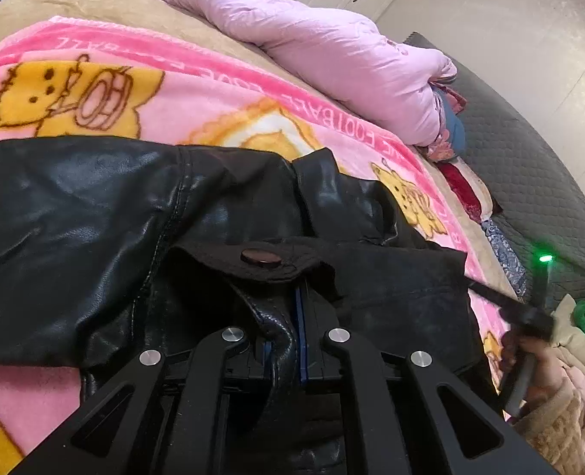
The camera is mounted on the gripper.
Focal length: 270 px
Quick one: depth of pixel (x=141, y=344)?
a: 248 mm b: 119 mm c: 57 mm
b: 119 mm
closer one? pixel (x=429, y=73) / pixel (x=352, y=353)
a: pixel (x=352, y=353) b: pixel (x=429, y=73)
a: pixel (x=352, y=353)
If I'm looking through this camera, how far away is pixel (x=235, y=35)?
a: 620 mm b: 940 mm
a: 620 mm
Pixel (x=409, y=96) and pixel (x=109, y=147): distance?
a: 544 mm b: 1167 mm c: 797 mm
c: 797 mm
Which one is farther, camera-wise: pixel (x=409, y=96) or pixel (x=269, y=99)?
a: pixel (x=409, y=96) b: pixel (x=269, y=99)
a: pixel (x=409, y=96)
